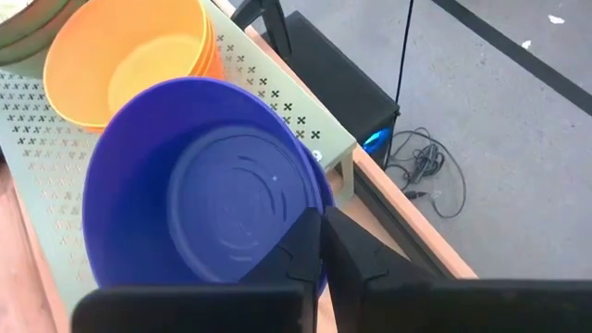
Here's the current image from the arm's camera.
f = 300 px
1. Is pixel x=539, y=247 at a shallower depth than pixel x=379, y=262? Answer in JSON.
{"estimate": false}
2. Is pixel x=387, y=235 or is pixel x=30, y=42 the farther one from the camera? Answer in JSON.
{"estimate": "pixel x=387, y=235"}
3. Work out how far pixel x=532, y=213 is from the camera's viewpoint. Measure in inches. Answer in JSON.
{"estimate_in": 41.0}
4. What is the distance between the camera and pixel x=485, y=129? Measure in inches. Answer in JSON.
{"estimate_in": 45.7}
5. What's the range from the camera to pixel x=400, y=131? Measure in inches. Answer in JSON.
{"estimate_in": 47.6}
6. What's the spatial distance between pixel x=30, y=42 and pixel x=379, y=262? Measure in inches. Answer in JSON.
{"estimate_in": 10.7}
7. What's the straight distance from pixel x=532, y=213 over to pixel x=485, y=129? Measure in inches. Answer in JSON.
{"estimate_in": 13.4}
